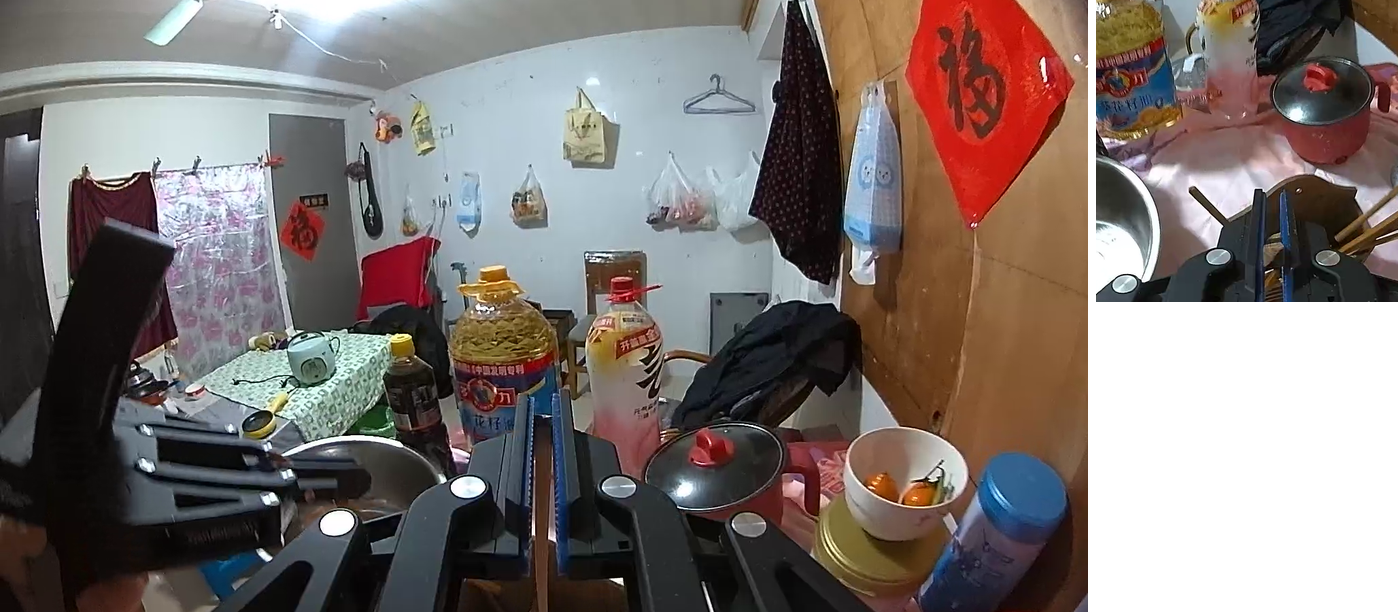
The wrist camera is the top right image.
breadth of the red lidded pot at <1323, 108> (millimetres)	160
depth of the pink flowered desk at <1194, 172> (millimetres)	515
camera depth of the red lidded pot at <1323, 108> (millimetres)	449
